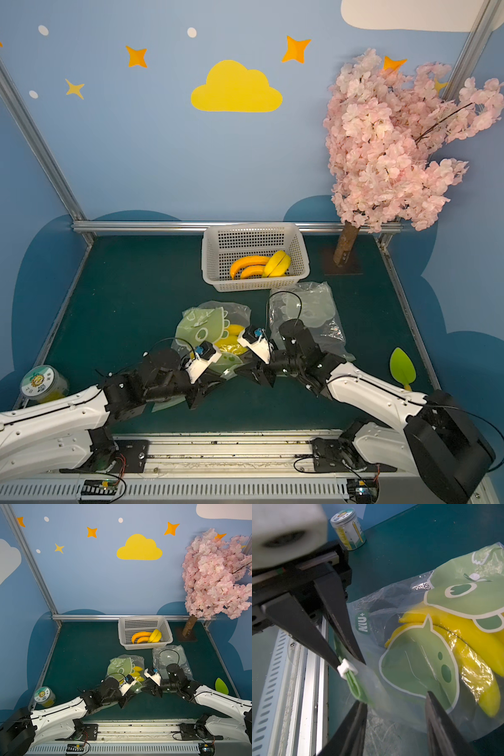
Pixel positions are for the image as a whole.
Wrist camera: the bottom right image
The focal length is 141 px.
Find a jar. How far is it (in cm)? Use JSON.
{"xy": [349, 528], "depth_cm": 47.2}
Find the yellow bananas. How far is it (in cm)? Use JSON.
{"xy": [481, 643], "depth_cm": 13.5}
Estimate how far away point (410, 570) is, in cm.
35.4
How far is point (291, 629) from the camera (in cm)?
10.3
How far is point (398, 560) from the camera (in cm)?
39.1
